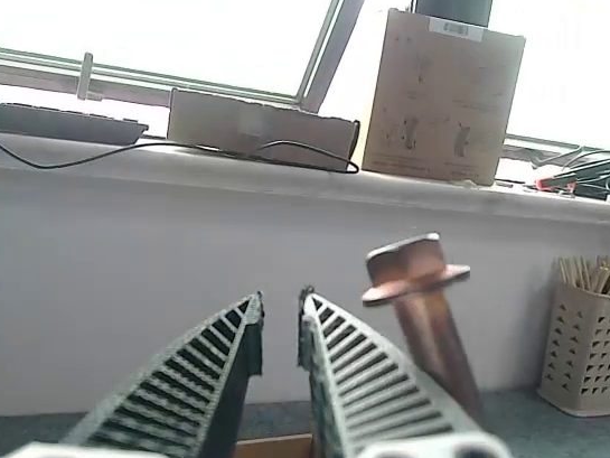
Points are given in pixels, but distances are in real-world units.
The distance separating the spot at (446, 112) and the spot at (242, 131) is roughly 0.247 meters.
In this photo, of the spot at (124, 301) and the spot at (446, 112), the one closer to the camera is the spot at (124, 301).
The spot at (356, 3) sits 0.866 meters from the camera.
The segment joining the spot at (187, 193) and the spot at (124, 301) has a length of 0.123 meters.
